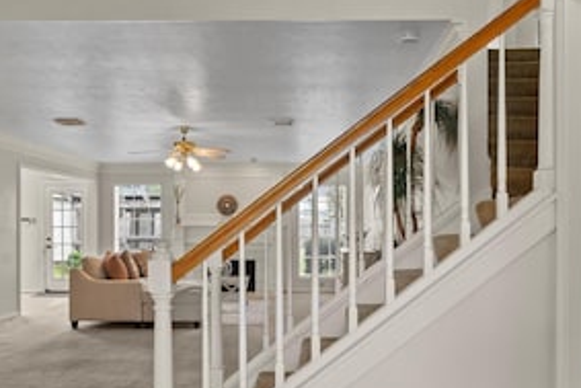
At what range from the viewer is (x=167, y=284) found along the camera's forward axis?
96.2 inches

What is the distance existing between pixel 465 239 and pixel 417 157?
1.66m

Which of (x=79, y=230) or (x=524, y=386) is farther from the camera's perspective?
(x=79, y=230)

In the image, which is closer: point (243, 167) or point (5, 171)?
point (5, 171)

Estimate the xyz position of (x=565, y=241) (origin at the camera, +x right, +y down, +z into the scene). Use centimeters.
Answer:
(96, 17, 233)

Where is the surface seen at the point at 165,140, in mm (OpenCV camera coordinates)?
(-1562, -655, 8614)

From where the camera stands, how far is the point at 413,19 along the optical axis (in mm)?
3771

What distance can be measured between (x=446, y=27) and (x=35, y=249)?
33.7 ft

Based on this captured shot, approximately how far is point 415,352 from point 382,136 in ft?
2.64

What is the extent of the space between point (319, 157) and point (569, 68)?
91 cm

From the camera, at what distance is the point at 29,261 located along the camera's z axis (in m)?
12.2

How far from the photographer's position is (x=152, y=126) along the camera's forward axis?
7446 millimetres

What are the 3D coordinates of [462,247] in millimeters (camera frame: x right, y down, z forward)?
(610, 191, 2374)

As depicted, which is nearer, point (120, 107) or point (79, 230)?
point (120, 107)

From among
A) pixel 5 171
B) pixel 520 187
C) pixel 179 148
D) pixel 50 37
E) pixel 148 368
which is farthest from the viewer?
pixel 5 171

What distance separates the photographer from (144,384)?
519cm

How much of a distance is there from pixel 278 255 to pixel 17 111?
15.8 ft

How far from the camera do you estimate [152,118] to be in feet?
22.7

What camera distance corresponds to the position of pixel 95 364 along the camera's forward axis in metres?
6.01

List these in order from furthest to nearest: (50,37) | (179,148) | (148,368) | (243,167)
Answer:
(243,167), (179,148), (148,368), (50,37)

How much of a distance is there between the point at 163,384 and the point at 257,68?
2.89 meters

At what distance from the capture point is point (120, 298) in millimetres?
8025

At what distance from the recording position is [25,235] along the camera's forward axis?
478 inches
